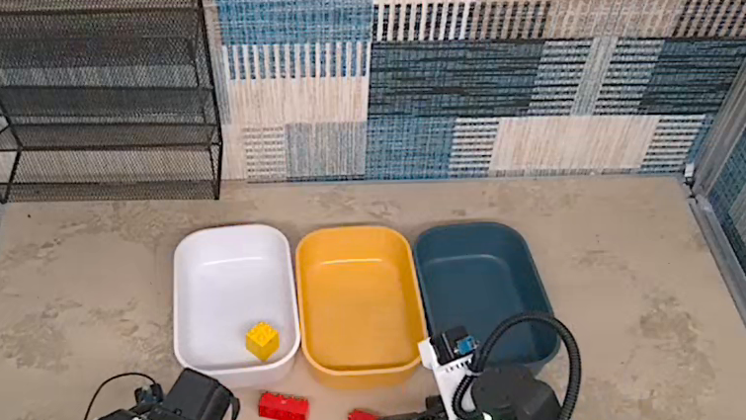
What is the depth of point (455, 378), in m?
0.743
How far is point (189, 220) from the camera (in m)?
1.187
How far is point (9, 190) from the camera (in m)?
1.128
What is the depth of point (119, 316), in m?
1.081
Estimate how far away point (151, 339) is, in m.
1.048
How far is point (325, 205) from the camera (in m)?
1.206
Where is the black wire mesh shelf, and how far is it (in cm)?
(65, 87), 112.2 cm
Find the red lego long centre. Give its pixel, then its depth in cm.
(271, 405), 95.4 cm
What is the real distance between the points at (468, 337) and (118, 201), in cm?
70.4
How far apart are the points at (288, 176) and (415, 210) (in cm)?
22.4
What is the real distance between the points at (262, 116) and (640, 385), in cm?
67.0
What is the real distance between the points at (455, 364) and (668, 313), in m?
0.494
